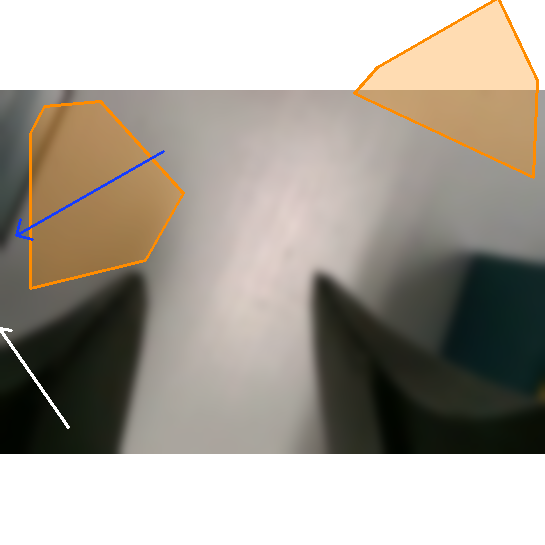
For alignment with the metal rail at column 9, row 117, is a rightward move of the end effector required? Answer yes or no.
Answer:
no
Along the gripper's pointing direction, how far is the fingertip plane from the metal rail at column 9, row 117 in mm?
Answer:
130
